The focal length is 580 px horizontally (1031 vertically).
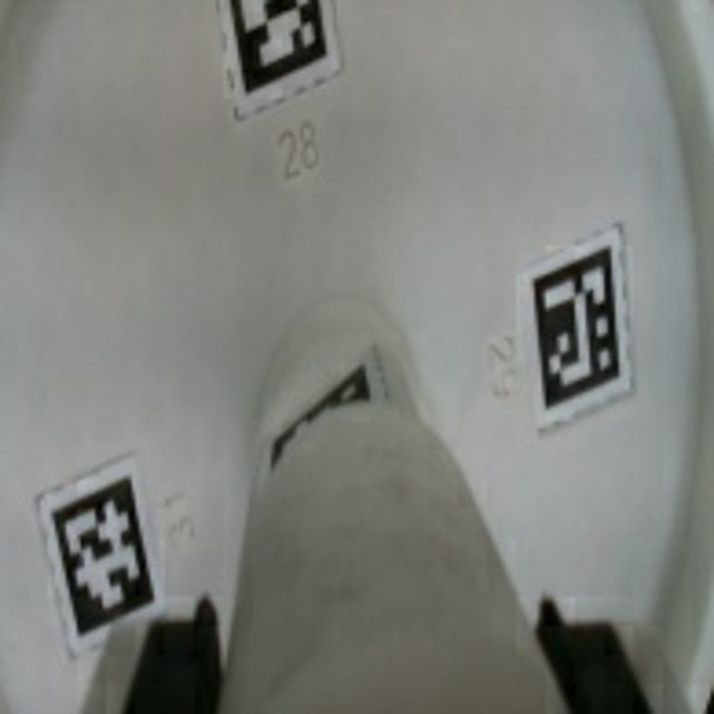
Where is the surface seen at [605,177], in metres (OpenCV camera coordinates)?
(0.059, -0.024, 0.140)

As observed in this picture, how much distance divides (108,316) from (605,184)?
0.118 m

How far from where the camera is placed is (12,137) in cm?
12.4

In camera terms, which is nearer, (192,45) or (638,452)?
(192,45)

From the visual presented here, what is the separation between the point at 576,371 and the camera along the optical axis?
14.6 centimetres

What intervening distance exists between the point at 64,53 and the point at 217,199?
1.42 inches

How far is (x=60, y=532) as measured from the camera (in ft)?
0.449

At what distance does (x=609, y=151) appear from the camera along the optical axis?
0.456ft

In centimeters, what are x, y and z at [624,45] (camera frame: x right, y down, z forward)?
(6.2, -4.1, 13.6)

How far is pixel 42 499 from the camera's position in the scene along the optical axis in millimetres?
135

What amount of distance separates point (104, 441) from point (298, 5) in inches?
2.84

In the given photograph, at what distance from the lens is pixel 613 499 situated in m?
0.151

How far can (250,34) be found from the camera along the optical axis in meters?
0.127

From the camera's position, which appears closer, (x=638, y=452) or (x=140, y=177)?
(x=140, y=177)

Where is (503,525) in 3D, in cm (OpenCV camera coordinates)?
(3.7, 2.4, 14.9)

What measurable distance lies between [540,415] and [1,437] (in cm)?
12.8

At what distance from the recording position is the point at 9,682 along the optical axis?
14.0 centimetres

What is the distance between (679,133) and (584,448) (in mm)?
48

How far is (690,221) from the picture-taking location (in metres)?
0.143

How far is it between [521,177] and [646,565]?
0.224ft
